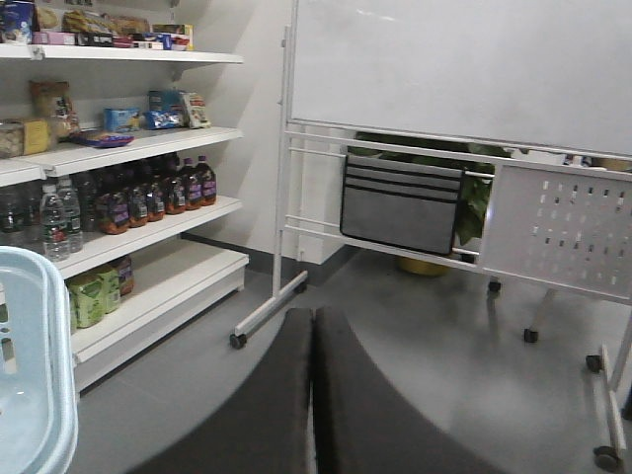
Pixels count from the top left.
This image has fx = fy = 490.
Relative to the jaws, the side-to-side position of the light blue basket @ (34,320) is 20.2 centimetres left.
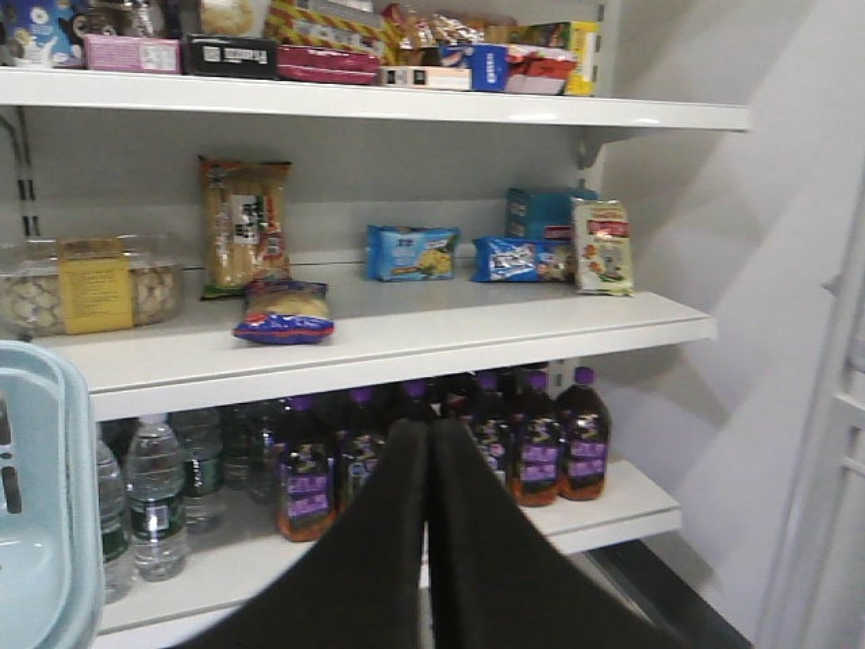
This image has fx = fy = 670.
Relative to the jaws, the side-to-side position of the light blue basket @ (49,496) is 19.5 centimetres left.
